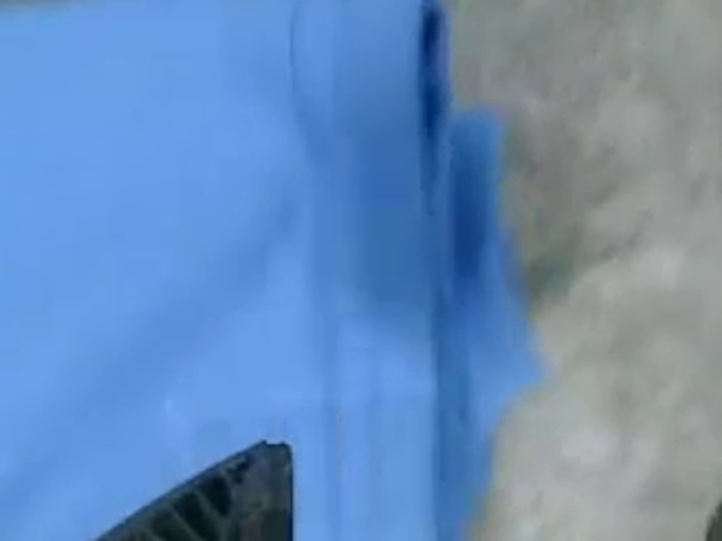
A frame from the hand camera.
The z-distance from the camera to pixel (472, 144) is 18 centimeters.
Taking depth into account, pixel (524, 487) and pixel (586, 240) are 5 centimeters apart.
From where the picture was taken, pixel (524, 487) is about 20 centimeters away.
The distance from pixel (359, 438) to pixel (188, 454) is 3 centimeters.
